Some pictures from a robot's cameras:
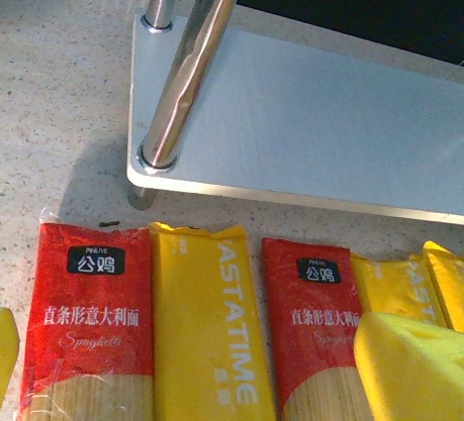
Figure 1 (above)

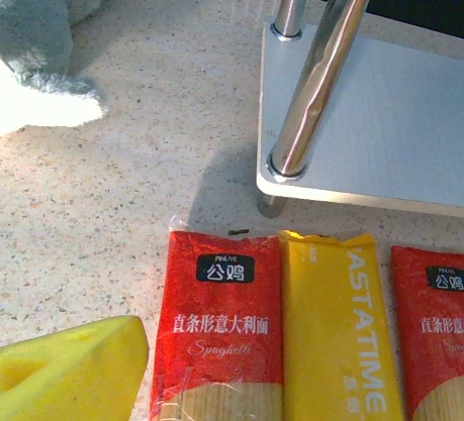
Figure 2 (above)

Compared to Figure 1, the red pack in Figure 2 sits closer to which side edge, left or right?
right
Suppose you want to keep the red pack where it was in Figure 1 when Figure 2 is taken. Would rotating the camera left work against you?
yes
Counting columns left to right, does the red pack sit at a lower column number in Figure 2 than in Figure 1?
no
